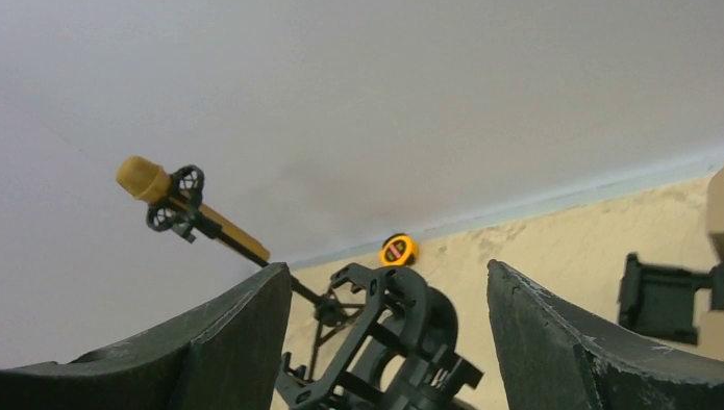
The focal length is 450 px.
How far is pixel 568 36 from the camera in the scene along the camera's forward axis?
414mm

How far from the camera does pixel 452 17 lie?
43.1cm

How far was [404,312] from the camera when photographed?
0.235 m

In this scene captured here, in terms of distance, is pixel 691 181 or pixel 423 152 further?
pixel 423 152

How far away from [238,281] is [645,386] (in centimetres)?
97.1

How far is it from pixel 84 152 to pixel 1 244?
7.47 inches

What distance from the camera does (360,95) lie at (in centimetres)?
53.7

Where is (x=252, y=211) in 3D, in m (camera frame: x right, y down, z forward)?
(-0.192, 0.012, 0.812)

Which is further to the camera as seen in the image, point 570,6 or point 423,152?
point 423,152

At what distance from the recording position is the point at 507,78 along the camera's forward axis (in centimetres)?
46.6

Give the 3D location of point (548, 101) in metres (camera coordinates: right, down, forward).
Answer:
(0.199, -0.110, 0.473)

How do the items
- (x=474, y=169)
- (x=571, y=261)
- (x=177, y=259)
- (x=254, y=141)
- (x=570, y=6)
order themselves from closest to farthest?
(x=570, y=6)
(x=571, y=261)
(x=474, y=169)
(x=254, y=141)
(x=177, y=259)

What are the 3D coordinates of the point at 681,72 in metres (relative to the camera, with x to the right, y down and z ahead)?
(0.302, -0.125, 0.408)

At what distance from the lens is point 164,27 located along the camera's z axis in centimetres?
53.8

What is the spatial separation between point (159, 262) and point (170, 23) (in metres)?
0.480

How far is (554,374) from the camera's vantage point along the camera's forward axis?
89mm

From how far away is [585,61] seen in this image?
0.427 metres

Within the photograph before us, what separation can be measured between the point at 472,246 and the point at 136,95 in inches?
19.97

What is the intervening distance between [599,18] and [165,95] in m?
0.534

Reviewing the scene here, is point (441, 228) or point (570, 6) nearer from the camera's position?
point (570, 6)

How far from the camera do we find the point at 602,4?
38.3 centimetres

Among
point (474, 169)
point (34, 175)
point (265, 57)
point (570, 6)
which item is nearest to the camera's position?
point (570, 6)

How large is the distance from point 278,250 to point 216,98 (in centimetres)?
37.4
